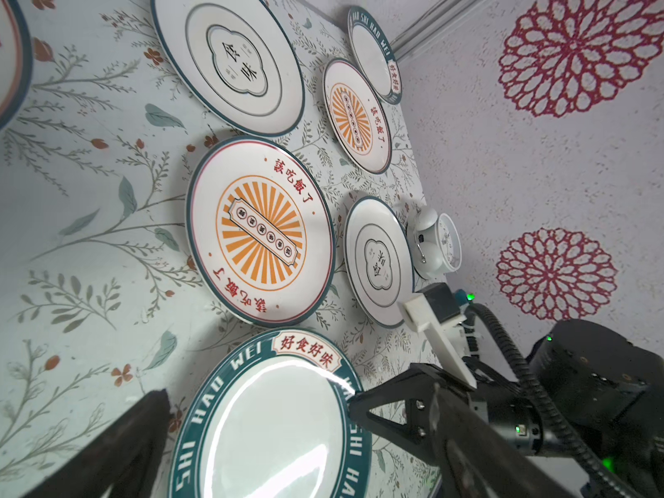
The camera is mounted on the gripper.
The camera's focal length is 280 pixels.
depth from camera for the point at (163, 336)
0.194 meters.
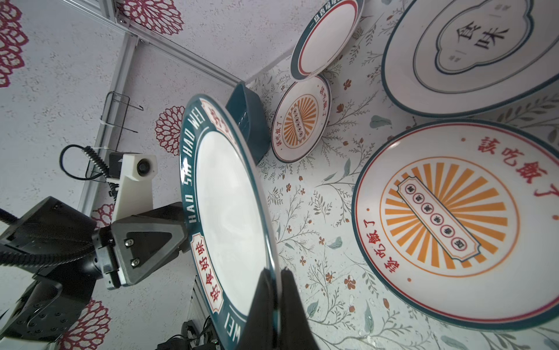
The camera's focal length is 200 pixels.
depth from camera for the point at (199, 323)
0.650 meters.
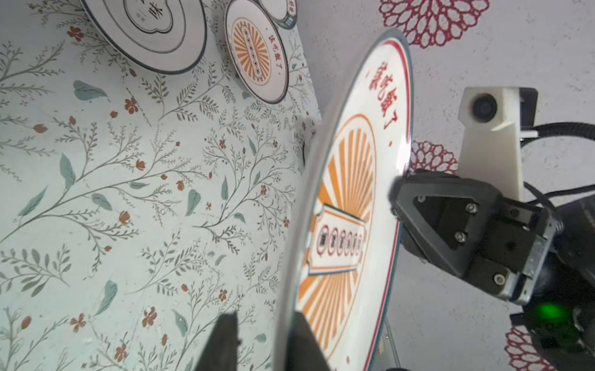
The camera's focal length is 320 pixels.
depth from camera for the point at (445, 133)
0.734 meters.
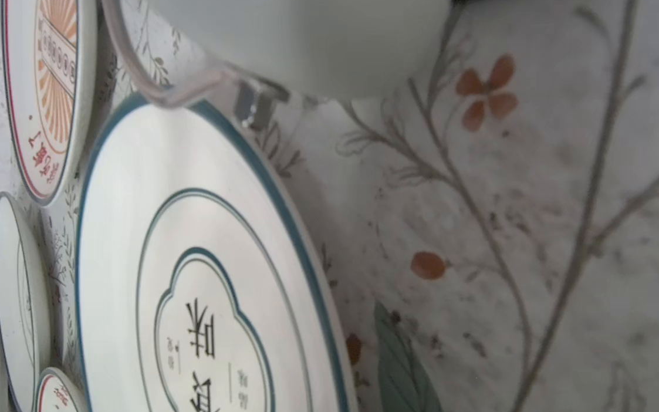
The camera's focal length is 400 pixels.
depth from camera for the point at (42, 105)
0.285 meters.
